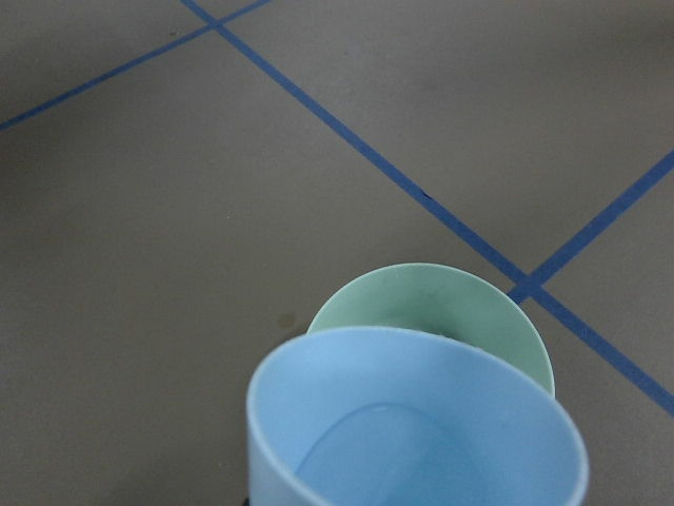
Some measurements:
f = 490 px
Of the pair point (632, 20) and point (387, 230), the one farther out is point (632, 20).
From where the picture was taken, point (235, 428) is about eleven inches away.
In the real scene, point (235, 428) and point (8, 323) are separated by seven inches, point to point.
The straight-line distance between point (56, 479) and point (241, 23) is sixteen inches.
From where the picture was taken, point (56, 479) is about ten inches away.
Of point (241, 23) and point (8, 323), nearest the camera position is point (8, 323).
